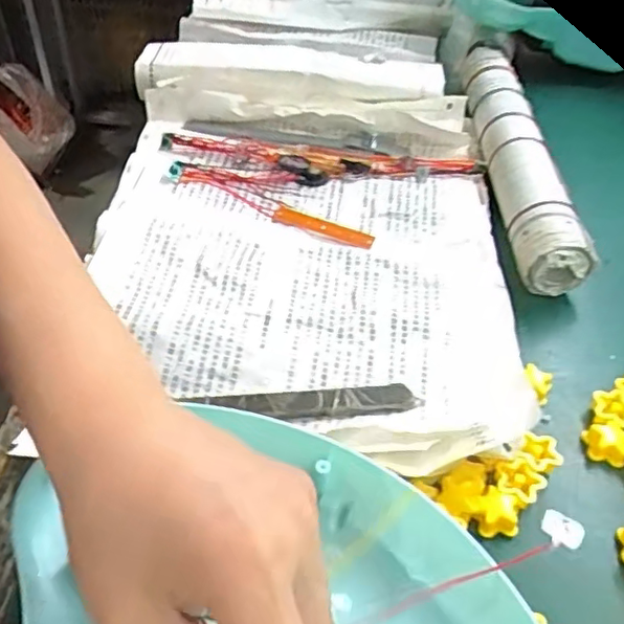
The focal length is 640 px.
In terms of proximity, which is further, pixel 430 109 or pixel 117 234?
pixel 430 109

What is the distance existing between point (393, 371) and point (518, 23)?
1.388ft

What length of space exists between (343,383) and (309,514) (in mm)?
207

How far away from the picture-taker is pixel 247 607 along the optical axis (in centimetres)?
16.9

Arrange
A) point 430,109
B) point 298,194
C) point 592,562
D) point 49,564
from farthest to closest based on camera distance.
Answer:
point 430,109
point 298,194
point 592,562
point 49,564

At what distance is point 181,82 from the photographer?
1.896 feet

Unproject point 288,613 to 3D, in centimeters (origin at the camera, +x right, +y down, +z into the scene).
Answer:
(-0.6, 8.1, 17.2)

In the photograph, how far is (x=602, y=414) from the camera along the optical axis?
38.2 cm

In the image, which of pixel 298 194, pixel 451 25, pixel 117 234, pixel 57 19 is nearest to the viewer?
pixel 117 234

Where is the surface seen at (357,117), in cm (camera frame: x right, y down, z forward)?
(4.1, -17.4, 57.3)

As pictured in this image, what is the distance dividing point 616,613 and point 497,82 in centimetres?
45.1

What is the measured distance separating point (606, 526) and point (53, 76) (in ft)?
5.564

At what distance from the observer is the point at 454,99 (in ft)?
1.930

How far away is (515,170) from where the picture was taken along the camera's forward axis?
1.715ft

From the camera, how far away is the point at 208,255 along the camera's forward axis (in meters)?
0.447

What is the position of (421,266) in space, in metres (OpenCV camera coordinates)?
(0.077, -0.032, 0.449)

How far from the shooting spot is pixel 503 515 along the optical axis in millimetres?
331

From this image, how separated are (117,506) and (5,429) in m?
0.218

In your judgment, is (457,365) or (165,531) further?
(457,365)

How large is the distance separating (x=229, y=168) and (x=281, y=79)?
0.115 m

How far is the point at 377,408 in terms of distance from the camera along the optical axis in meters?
0.376

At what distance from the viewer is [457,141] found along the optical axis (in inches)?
22.20

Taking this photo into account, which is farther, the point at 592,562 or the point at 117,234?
the point at 117,234
